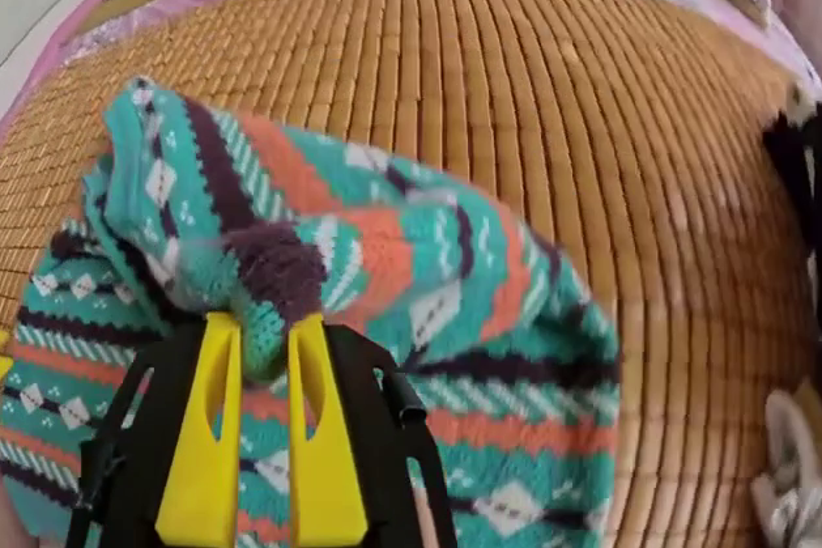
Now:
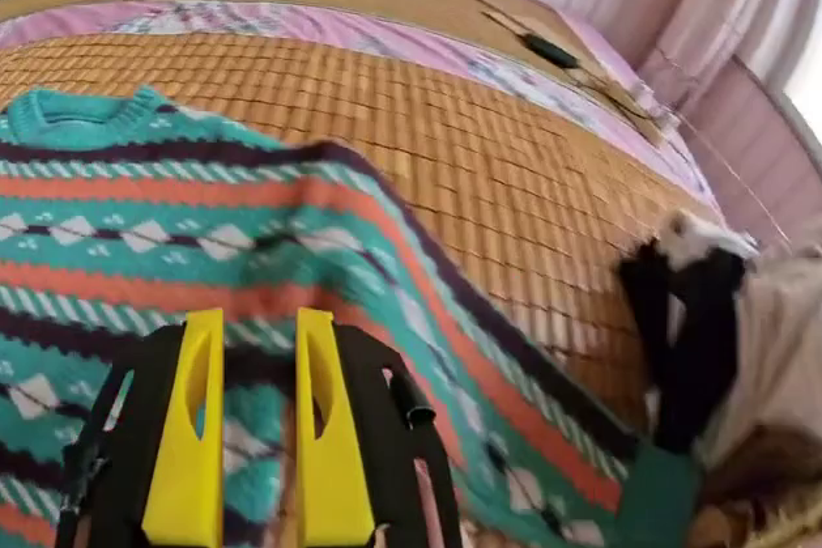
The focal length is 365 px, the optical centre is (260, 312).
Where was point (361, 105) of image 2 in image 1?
[515, 15]
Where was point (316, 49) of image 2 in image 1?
out of view
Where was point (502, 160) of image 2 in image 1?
[647, 49]
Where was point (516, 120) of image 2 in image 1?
[645, 12]
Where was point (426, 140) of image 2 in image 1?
[580, 36]
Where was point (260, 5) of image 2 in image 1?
out of view
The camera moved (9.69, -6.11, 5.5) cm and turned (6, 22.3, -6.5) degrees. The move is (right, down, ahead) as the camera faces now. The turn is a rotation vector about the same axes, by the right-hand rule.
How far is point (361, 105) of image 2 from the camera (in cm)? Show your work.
Match in image 1: (515, 15)
Lens distortion: too large to triangulate
Depth by eye ≈ 40.1 cm
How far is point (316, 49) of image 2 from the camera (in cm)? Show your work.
Match in image 1: out of view, so can't triangulate
Depth by eye ≈ 46.1 cm
